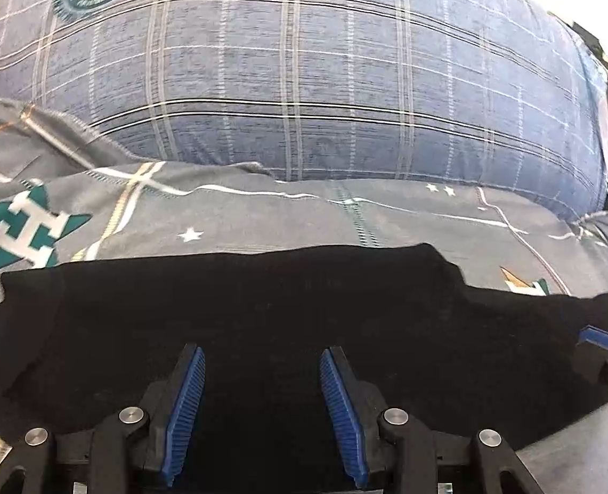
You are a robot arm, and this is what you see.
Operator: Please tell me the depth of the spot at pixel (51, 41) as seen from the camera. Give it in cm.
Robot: 26.0 cm
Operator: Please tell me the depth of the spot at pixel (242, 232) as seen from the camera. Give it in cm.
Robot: 27.0 cm
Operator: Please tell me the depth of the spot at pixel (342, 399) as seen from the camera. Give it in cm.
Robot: 8.7 cm
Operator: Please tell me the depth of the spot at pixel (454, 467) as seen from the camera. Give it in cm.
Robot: 6.3 cm
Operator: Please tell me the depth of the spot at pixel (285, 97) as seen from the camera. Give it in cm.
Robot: 36.6 cm
